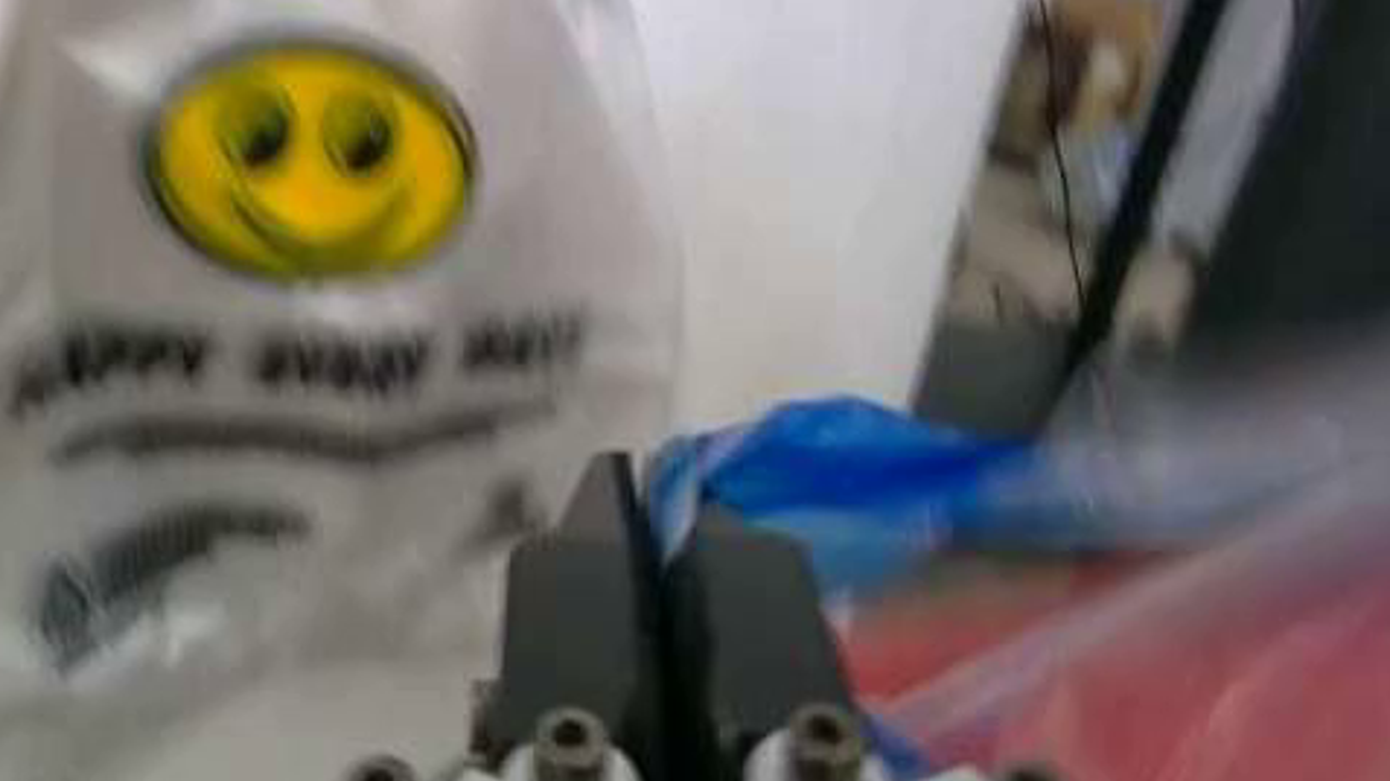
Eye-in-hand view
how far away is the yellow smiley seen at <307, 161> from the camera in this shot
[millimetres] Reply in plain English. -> The yellow smiley seen at <307, 161> has a depth from the camera of 328 mm.
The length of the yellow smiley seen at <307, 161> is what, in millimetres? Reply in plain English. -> The object referred to as the yellow smiley seen at <307, 161> is roughly 109 mm long.
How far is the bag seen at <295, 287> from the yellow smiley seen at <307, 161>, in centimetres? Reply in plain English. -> Measured point to point, the bag seen at <295, 287> and the yellow smiley seen at <307, 161> are 3.3 cm apart.
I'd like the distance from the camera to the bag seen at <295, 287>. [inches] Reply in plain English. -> The depth of the bag seen at <295, 287> is 13.3 in.
